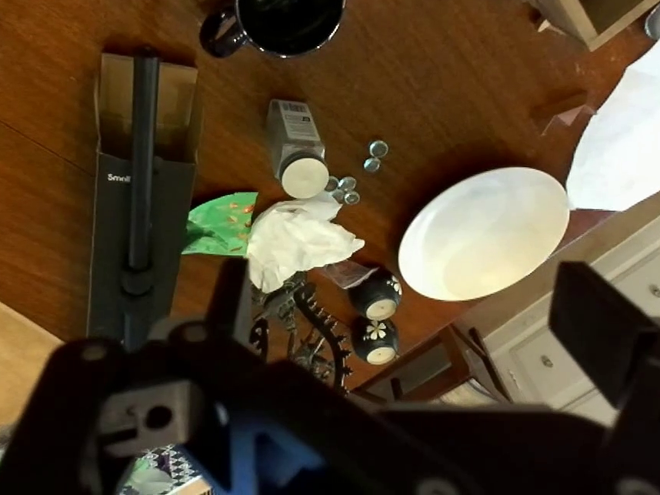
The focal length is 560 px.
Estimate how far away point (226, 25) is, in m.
0.46
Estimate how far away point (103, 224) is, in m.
0.54
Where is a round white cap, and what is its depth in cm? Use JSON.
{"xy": [305, 176], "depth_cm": 49.4}
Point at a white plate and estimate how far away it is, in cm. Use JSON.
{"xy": [485, 233], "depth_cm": 72.4}
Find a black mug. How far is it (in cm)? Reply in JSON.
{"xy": [291, 2], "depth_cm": 48.1}
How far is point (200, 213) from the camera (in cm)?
60.8
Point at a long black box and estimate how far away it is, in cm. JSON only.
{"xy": [110, 239], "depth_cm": 55.1}
